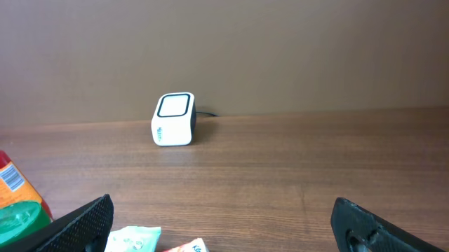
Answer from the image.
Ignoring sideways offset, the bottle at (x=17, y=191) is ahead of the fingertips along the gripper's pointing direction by 0.15m.
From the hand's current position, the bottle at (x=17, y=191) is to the left.
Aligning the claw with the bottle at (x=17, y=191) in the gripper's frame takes 0.26m left and 0.12m down.
